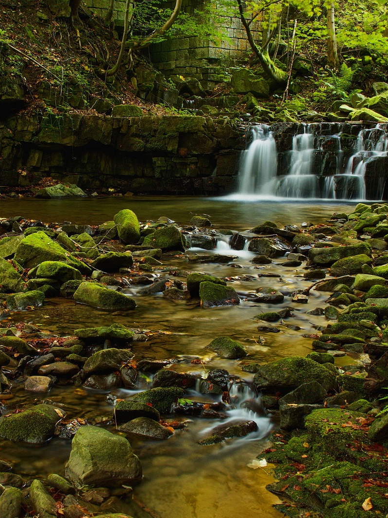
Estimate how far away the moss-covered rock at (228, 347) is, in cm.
453.5
